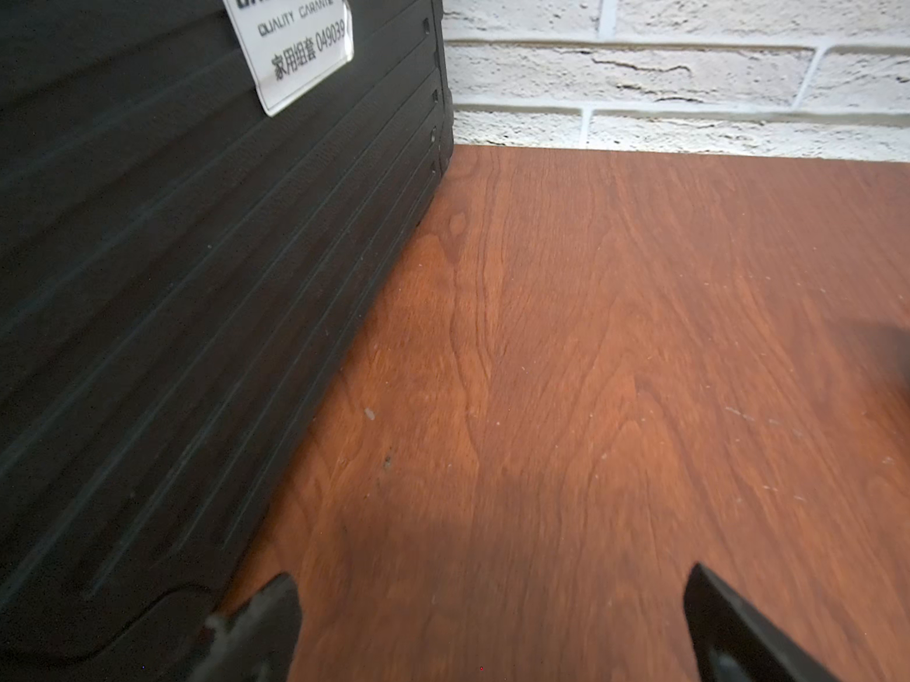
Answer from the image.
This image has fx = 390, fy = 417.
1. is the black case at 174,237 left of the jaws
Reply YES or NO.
YES
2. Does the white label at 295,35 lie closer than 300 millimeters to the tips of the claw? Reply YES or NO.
YES
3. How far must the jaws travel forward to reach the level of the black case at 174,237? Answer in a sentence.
Projected onto the approach axis, the distance from the fingertips to the black case at 174,237 comes to 4.1 centimeters.
